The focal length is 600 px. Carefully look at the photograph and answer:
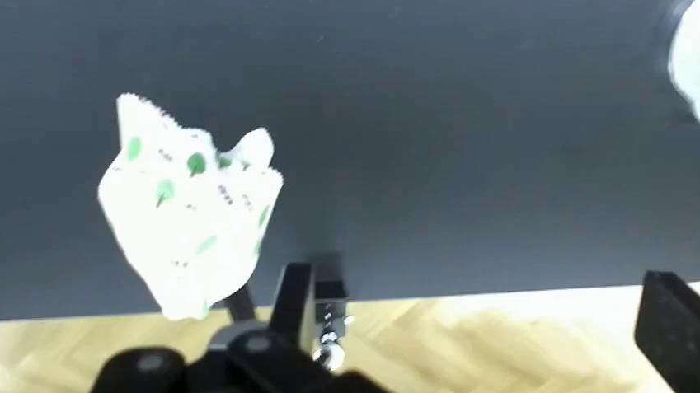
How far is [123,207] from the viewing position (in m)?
0.364

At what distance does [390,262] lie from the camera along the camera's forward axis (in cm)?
73.9

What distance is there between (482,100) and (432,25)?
0.333 ft

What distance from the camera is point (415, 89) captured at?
2.030 ft

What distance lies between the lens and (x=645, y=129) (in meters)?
0.679

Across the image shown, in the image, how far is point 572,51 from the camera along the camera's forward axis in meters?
0.617

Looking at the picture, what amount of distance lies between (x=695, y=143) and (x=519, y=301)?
1072 millimetres

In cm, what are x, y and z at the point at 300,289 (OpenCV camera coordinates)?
(-1.1, 2.2, 13.9)

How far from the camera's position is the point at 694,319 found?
0.427 feet

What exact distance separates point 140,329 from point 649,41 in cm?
151.1

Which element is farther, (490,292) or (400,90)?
(490,292)

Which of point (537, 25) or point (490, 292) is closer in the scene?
point (537, 25)

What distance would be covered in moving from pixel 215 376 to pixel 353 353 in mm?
1674

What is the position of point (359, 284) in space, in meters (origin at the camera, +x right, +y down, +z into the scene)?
(0.012, 0.111, 0.752)

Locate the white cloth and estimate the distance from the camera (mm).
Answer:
(190, 221), 347 mm

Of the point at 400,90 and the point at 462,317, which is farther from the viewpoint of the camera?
the point at 462,317

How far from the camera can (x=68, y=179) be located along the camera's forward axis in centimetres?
62.8

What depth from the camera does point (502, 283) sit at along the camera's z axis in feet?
2.561
